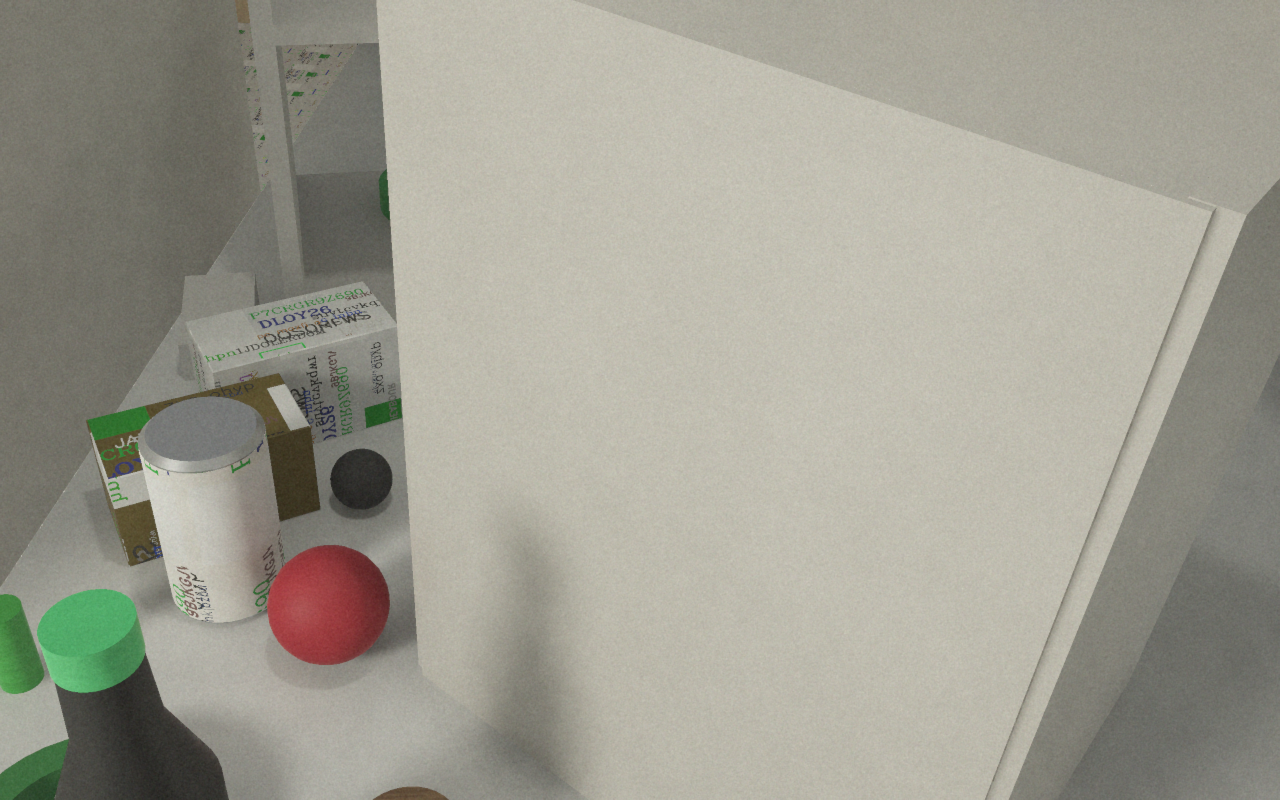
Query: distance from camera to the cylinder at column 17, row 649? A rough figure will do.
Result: roughly 25 in
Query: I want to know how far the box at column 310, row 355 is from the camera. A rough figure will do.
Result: roughly 31 in
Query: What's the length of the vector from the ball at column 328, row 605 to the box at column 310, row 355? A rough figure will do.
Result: roughly 9 in
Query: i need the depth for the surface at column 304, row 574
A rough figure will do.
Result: roughly 25 in
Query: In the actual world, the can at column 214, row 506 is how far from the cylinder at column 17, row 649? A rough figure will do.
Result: roughly 5 in
